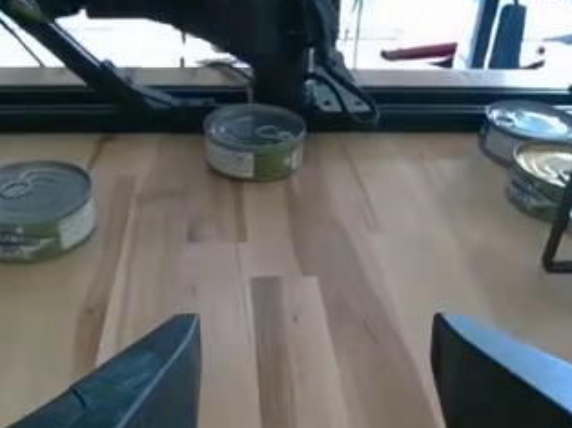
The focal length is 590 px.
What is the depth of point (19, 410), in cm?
29.2
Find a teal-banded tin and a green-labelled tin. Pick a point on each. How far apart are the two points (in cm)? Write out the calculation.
Teal-banded tin: pixel (26, 204), depth ≈ 39.1 cm
Green-labelled tin: pixel (255, 133), depth ≈ 49.3 cm
Offset in the image plane ≈ 16.3 cm
Depth offset = 49.3 - 39.1 = 10.2 cm
Distance = √(offset in the image plane² + depth offset²) = √(16.3² + 10.2²) = 19.2 cm
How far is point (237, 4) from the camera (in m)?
0.309
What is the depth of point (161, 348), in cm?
8.7
